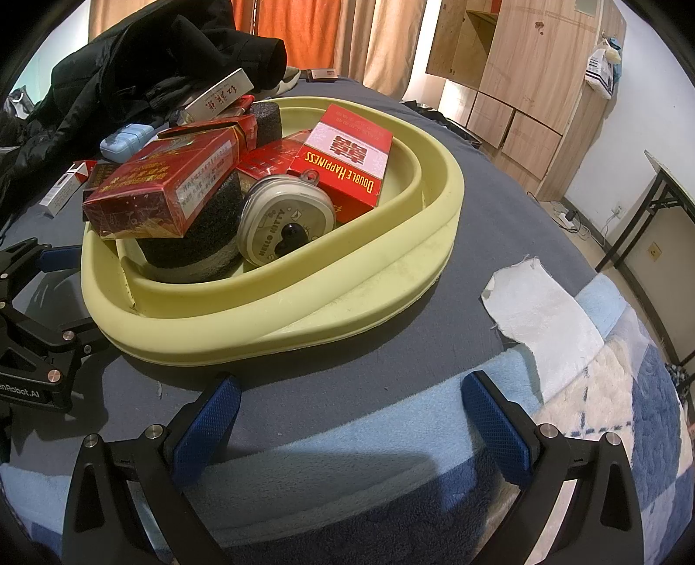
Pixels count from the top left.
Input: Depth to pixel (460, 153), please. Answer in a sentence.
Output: The estimated depth of pixel (460, 153) from the camera is 276 millimeters.
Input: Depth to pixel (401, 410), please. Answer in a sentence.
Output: The estimated depth of pixel (401, 410) from the camera is 104 millimeters.
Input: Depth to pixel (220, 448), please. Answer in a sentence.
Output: The estimated depth of pixel (220, 448) from the camera is 87 millimeters.
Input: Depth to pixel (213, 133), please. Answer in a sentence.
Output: The estimated depth of pixel (213, 133) from the camera is 103 millimeters.
